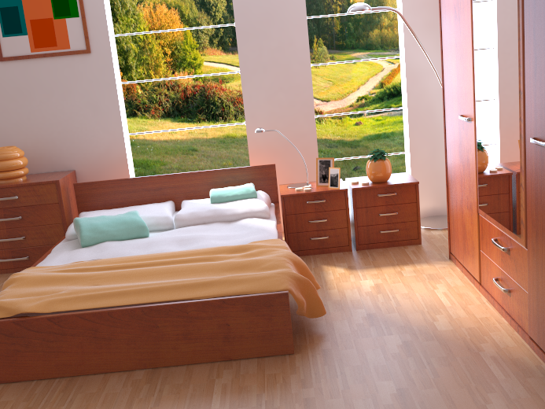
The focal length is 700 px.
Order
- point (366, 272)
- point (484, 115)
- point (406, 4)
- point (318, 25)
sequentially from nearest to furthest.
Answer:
point (484, 115) < point (366, 272) < point (406, 4) < point (318, 25)

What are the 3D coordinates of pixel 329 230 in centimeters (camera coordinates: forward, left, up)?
(458, -38, -17)

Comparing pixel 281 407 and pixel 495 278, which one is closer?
pixel 281 407

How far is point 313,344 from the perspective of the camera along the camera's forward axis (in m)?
3.22

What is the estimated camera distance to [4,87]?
505cm

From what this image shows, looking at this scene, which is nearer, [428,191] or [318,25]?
[428,191]

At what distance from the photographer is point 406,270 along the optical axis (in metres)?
4.12

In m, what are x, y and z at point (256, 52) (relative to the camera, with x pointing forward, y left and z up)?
(5.02, 0.11, 1.09)

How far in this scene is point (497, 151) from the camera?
10.3ft

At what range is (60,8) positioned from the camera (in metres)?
4.94

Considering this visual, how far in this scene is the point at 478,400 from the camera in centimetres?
256

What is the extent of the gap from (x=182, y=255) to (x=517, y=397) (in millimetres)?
1827

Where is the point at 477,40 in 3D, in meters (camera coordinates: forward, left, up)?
(3.28, -0.97, 0.77)

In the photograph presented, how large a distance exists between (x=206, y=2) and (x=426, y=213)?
3.22m

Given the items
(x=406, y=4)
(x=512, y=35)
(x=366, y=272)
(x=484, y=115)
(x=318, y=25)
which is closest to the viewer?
(x=512, y=35)

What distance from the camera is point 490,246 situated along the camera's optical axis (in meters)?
3.42

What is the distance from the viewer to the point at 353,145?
281 inches

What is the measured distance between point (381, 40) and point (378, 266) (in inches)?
130

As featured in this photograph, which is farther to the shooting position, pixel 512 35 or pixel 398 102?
pixel 398 102

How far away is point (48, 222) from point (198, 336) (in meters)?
2.17

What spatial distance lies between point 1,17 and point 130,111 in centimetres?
222

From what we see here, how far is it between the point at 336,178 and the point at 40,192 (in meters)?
2.01

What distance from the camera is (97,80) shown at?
16.6 feet
